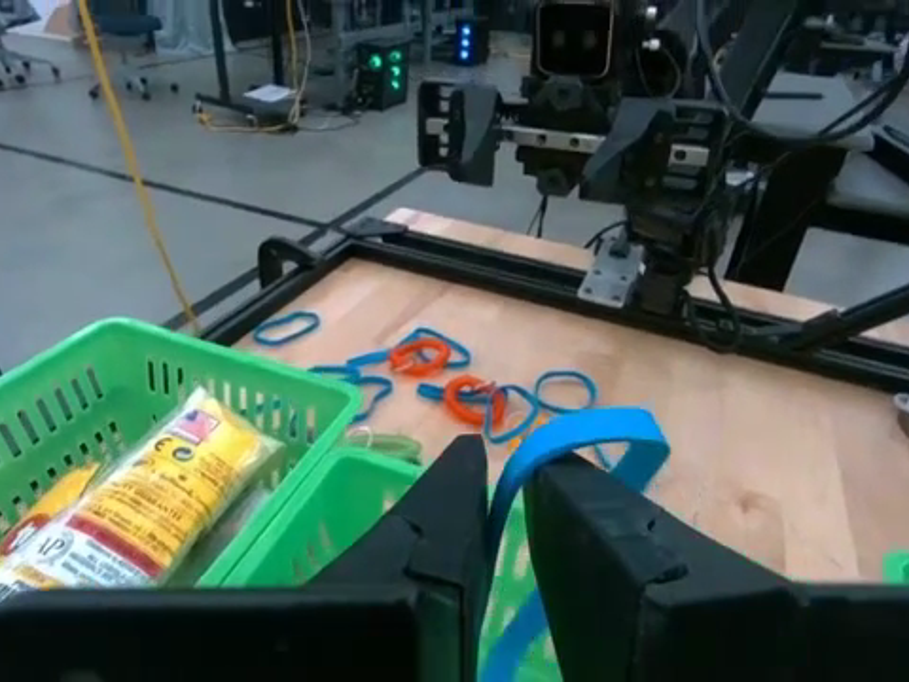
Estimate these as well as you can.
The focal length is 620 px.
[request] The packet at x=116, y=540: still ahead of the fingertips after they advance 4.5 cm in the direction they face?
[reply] Nope.
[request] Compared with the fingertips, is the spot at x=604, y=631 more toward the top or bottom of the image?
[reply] Bottom.
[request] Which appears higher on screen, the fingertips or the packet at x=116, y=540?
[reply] The fingertips.
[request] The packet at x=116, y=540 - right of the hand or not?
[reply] Nope.
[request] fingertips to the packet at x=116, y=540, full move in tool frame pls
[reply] Left: 9.2 cm; down: 4.1 cm; forward: 2.8 cm.
